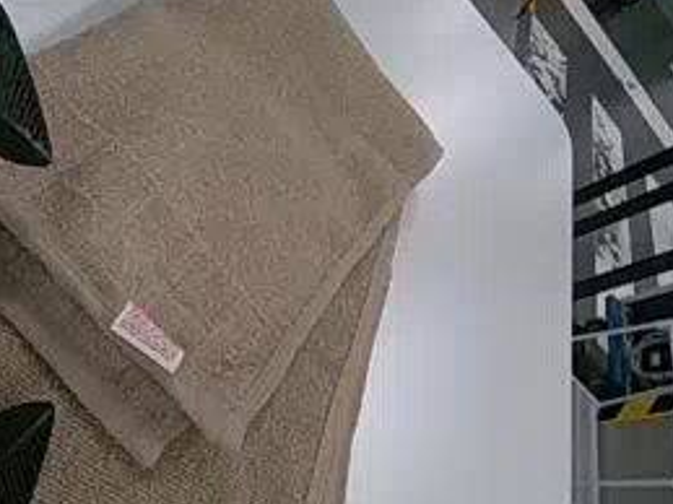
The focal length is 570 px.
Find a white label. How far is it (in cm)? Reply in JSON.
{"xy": [133, 326], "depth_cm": 20.8}
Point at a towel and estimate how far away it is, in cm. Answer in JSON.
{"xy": [162, 250], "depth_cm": 23.3}
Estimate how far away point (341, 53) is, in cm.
35.9
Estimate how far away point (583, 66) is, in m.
3.987
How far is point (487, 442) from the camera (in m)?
0.352
